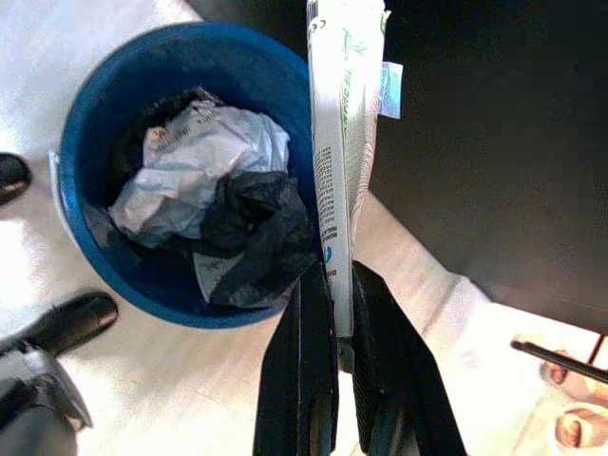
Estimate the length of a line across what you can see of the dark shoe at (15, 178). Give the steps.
Physical size ~ 5.4 cm
Opposite edges: (15, 156), (15, 197)
Size in the image = 197 - 156 = 41 px
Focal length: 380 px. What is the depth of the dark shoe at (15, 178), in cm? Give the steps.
Distance = focal length * physical size / size in the image = 380 * 5.4 / 41 = 50.0 cm
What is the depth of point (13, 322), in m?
0.534
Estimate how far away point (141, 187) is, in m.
0.427
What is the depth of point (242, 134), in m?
0.472
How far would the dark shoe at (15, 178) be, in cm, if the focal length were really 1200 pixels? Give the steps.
Distance = focal length * physical size / size in the image = 1200 * 5.4 / 41 = 158.0 cm
